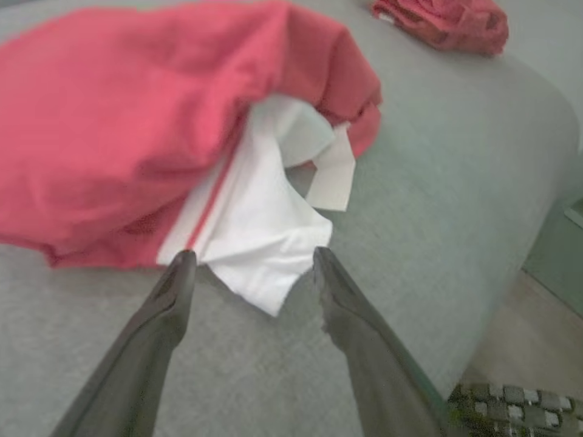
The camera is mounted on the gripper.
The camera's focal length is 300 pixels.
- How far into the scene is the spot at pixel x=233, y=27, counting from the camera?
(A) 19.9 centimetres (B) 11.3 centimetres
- B
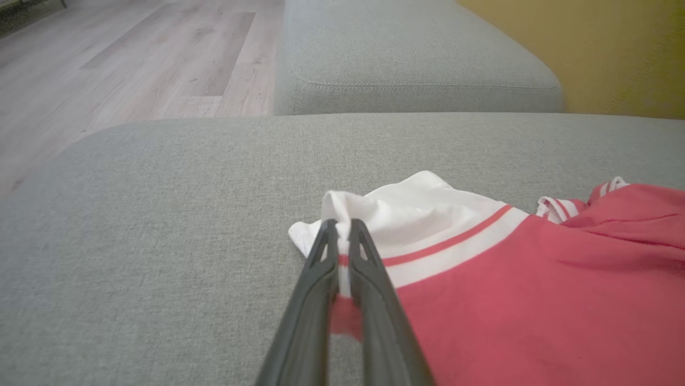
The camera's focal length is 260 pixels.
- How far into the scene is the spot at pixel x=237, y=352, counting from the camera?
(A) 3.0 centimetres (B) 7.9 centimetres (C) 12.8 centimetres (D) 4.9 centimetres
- C
